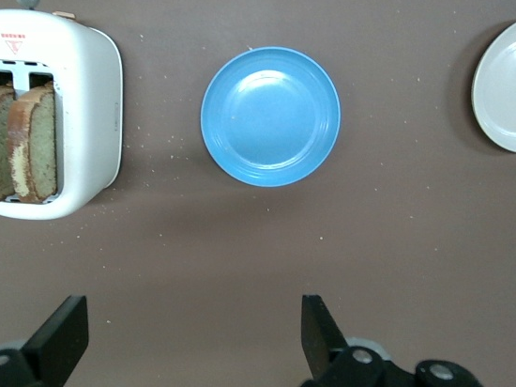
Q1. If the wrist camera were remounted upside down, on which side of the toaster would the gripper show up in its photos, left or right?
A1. left

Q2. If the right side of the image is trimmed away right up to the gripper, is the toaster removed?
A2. no

